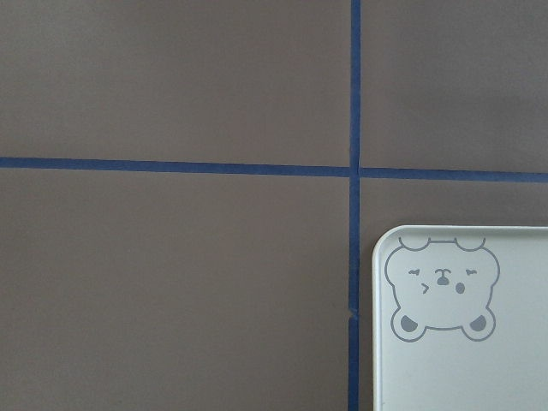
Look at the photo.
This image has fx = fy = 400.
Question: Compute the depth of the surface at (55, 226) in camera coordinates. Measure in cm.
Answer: Roughly 37.1 centimetres.

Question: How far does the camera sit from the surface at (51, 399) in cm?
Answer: Roughly 36.0 centimetres.

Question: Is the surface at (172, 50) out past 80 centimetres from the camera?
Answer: No.

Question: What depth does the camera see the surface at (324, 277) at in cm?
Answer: Roughly 37.9 centimetres.

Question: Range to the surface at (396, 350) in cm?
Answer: Roughly 37.5 centimetres.

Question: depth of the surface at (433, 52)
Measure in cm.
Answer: Roughly 40.0 centimetres.

